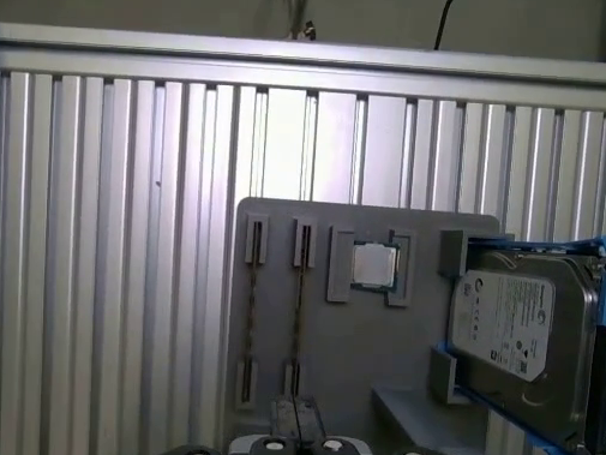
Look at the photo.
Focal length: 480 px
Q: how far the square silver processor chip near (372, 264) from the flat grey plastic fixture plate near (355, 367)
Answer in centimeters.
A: 8.3cm
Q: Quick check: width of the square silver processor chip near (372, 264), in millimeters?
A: 33mm
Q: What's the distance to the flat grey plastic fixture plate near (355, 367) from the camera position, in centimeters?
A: 37.3cm
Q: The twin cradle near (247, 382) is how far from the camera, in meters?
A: 0.355m
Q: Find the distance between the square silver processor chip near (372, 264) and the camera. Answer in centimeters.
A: 36.0cm
